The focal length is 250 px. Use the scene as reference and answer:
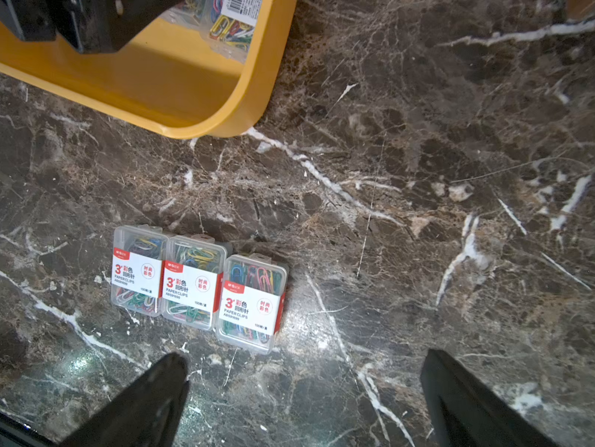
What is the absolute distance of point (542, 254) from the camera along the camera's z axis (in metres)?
0.175

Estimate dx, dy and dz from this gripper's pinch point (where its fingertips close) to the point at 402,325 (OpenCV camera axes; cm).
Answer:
(8.3, 2.8, 10.8)

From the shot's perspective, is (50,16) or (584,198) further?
(584,198)

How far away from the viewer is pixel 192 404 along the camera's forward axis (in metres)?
0.261

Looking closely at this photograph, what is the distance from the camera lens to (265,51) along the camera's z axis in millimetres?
147

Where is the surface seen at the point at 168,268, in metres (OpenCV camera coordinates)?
(-0.109, 0.035, 0.215)

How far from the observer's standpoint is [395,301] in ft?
0.663

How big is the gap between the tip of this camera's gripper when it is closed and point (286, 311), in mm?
132

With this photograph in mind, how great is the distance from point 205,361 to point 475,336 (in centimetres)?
24.3

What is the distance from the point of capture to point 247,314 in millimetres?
205

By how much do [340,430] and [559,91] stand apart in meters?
0.299

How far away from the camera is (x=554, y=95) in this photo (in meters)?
0.162

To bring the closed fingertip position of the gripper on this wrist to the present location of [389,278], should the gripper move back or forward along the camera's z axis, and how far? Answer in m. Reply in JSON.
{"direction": "forward", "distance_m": 0.105}

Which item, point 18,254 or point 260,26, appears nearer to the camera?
point 260,26

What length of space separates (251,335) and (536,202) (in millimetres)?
233

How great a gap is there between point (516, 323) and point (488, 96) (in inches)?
6.18

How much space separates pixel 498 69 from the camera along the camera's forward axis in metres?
0.167

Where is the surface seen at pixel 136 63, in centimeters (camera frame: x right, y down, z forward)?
(-14.0, -13.0, 22.1)

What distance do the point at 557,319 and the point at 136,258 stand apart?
1.102 feet

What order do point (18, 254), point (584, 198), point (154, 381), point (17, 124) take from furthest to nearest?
point (18, 254) > point (17, 124) > point (584, 198) > point (154, 381)

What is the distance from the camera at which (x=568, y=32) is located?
156mm

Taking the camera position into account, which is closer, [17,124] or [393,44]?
[393,44]

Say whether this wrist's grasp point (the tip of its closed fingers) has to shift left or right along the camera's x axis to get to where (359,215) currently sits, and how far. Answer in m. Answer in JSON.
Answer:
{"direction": "right", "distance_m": 0.047}

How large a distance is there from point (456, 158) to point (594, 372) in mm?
178

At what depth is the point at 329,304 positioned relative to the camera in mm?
215

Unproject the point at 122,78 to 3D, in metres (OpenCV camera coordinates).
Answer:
(-0.155, -0.120, 0.226)

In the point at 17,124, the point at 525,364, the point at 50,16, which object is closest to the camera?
the point at 50,16
